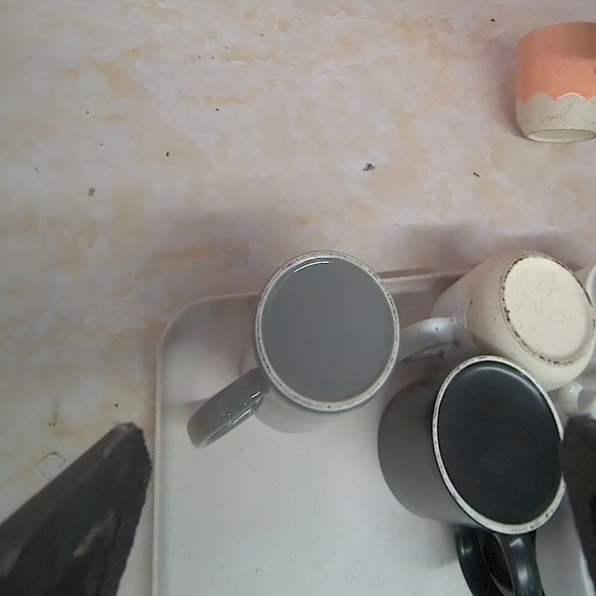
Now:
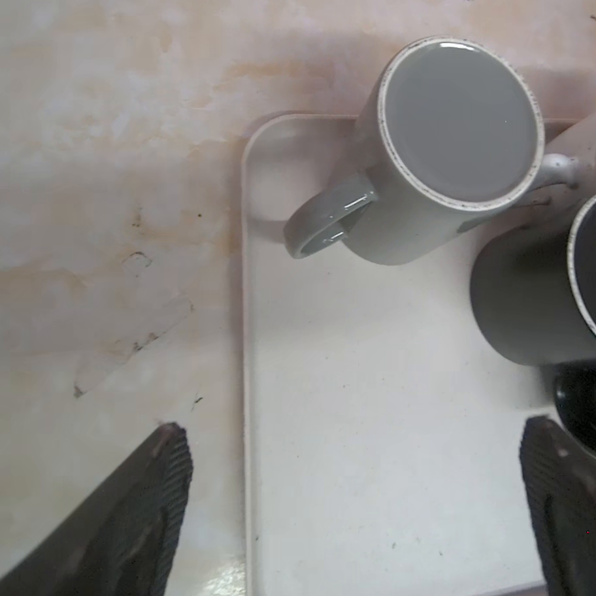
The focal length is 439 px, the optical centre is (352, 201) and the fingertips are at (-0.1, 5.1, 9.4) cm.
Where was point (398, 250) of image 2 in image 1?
[299, 427]
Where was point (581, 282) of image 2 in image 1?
[445, 456]
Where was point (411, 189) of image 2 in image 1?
[286, 396]
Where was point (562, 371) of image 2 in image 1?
[459, 528]
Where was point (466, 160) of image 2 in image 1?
[332, 364]
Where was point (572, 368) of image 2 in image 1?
[465, 527]
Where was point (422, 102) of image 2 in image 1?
[295, 316]
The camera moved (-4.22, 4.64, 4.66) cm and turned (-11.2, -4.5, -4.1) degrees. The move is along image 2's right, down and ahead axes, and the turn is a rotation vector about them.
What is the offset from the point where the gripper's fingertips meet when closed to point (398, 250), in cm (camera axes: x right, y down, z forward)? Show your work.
In image 1: (299, 427)
Lens distortion: small
Corrected for the turn = (299, 427) rotated by (11.2, 4.5, 4.1) degrees = (325, 323)
Shift in x = 325 - 398 = -73 px
Pixels from centre = 325 - 352 = -27 px
Depth = (focal length * move right - pixels from centre * move ahead) / shift = (439 * (-4.22) - (-27) * 4.66) / (-73) = (-1852.58 - (-125.82)) / (-73) = -1726.76 / (-73) = 23.7 cm
Right of the camera = (x - centre x) * depth / focal length = (398 - 352) * 23.7 / 439 = 2.5 cm
Down from the camera = (y - centre y) * depth / focal length = (250 - 201) * 23.7 / 439 = 2.6 cm
From the fingertips = (right, down, depth) - fingertips = (2.5, 2.6, 23.7) - (-0.1, 5.1, 9.4) = (2.6, -2.5, 14.3) cm
Between the fingers? no
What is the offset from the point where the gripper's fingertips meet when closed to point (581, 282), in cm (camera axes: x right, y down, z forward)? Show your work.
In image 1: (445, 456)
Lens distortion: small
Corrected for the turn = (445, 456) rotated by (11.2, 4.5, 4.1) degrees = (457, 362)
Shift in x = 457 - 581 = -124 px
Pixels from centre = 457 - 352 = 105 px
Depth = (focal length * move right - pixels from centre * move ahead) / shift = (439 * (-4.22) - 105 * 4.66) / (-124) = (-1852.58 - 489.3) / (-124) = -2341.88 / (-124) = 18.9 cm
Right of the camera ~ 9.9 cm
Down from the camera ~ 3.3 cm
From the fingertips = (right, down, depth) - fingertips = (9.9, 3.3, 18.9) - (-0.1, 5.1, 9.4) = (10.0, -1.8, 9.5) cm
Between the fingers? no
